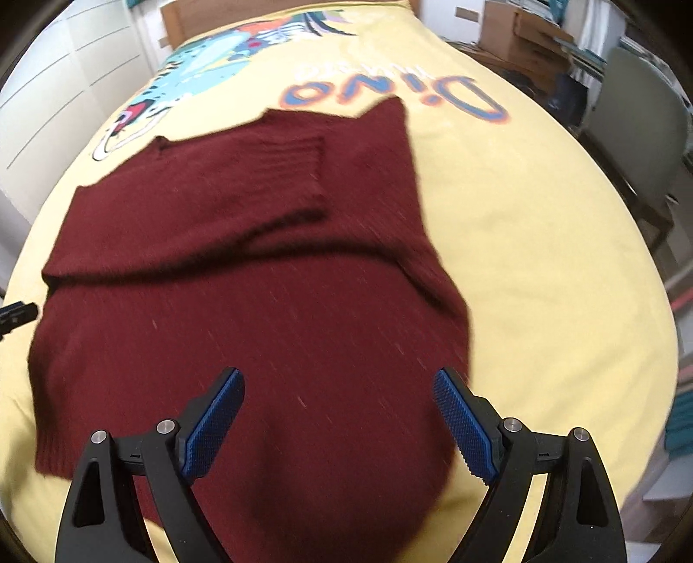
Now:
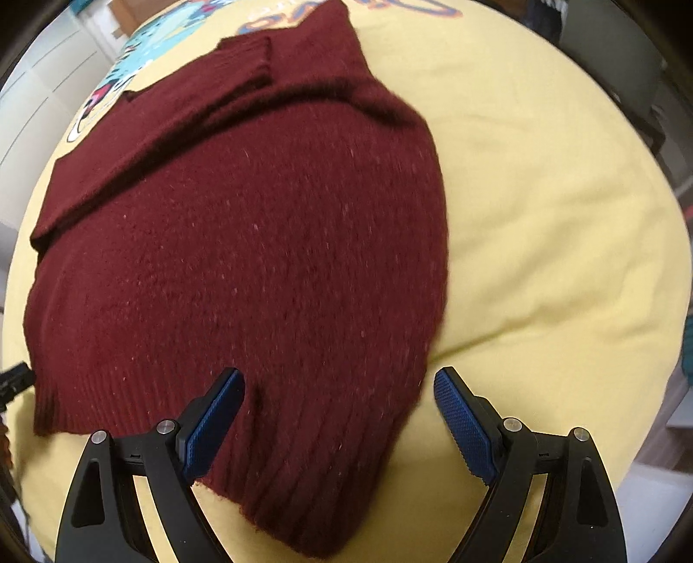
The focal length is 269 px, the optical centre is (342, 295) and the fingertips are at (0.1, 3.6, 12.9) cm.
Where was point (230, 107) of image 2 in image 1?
[276, 238]
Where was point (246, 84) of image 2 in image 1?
[297, 214]
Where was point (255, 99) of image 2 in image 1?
[305, 239]
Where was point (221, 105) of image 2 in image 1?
[267, 232]
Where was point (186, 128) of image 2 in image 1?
[226, 249]
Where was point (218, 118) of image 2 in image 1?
[263, 249]
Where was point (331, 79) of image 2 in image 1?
[388, 238]
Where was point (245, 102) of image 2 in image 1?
[294, 239]
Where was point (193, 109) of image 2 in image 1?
[236, 227]
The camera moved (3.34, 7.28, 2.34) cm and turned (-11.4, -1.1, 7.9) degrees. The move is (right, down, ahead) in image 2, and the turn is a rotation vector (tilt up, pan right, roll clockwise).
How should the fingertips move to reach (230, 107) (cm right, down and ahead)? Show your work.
Same point in image 1: (276, 238)
Lens distortion: too large to triangulate
Depth by eye ~ 15.2 cm
Right of the camera ~ -8.5 cm
Down from the camera ~ -14.2 cm
From the fingertips = (right, down, depth) - fingertips = (-8.5, -14.2, 15.2) - (0.1, 3.6, 12.9) = (-8.6, -17.8, 2.3) cm
Between the fingers? no
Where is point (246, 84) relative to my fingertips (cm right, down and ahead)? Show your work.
Same point in image 1: (297, 214)
Lens distortion: too large to triangulate
Depth by eye ~ 15.1 cm
Right of the camera ~ -7.5 cm
Down from the camera ~ -16.6 cm
From the fingertips = (right, down, depth) - fingertips = (-7.5, -16.6, 15.1) - (0.1, 3.6, 12.9) = (-7.6, -20.2, 2.2) cm
Between the fingers? no
